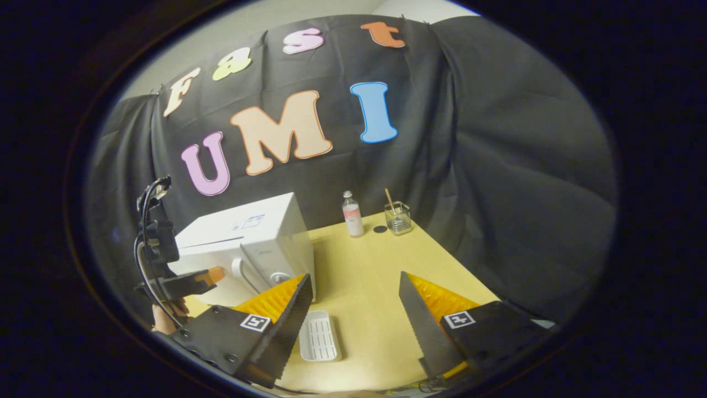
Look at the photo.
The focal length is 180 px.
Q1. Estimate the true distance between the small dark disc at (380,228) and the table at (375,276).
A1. 10.7 inches

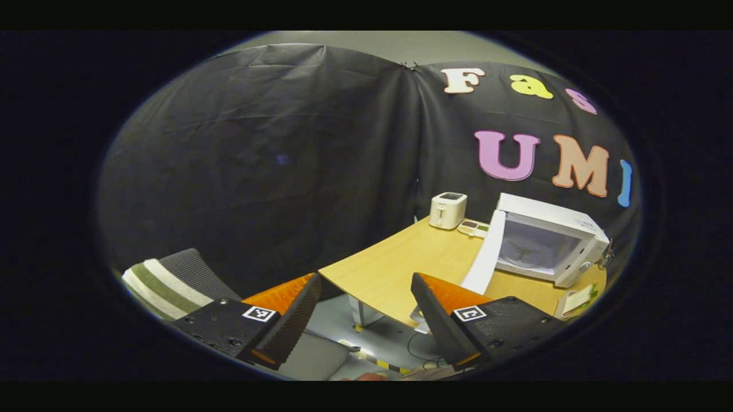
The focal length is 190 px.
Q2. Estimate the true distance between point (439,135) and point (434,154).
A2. 4.9 inches

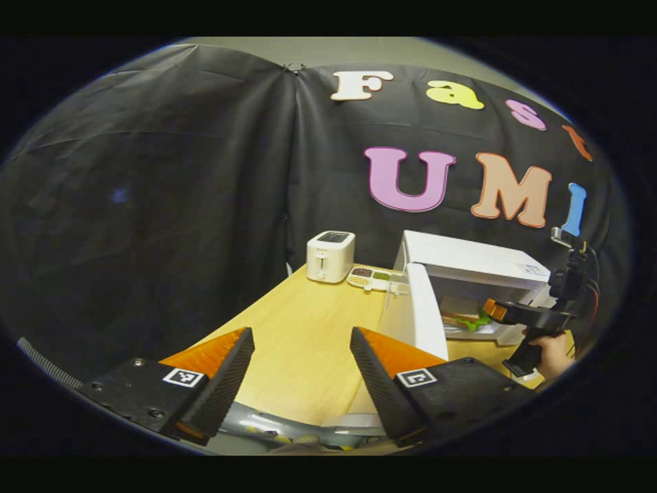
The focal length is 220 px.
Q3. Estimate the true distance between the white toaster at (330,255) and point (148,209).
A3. 21.6 inches

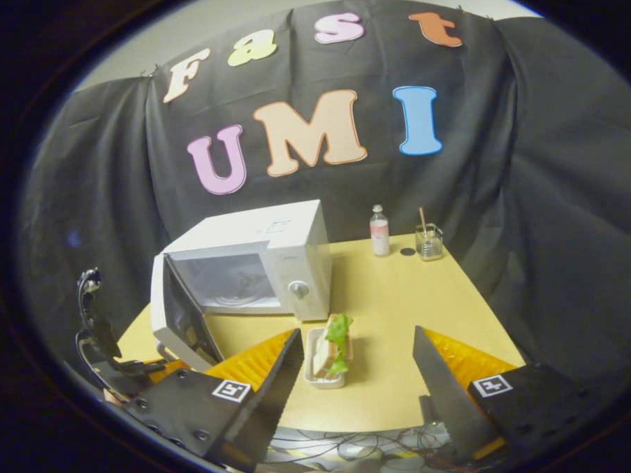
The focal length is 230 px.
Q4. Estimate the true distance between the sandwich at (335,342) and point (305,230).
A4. 10.2 inches

